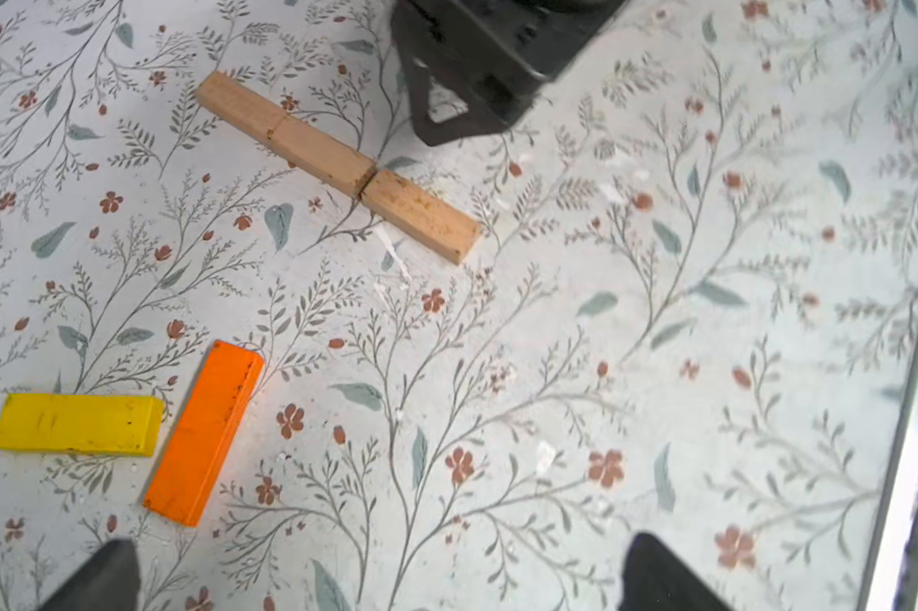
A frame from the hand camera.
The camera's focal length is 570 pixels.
Q: Is the orange block less than 10 cm away from the gripper tips or not?
A: No.
